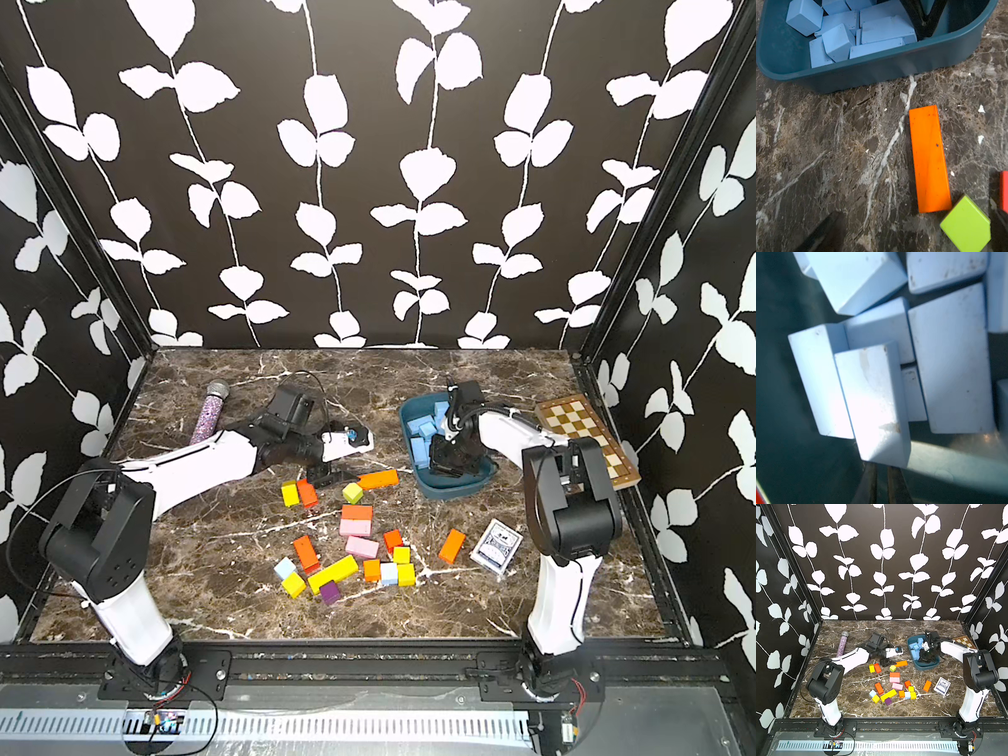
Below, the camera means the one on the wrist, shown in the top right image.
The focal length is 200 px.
Looking through the camera, the orange bar seen at (929, 158) is about 18.2 cm away.
The range from the camera to point (832, 139) is 24.3 cm.
Point (821, 60) has a depth from the camera of 25.4 cm.
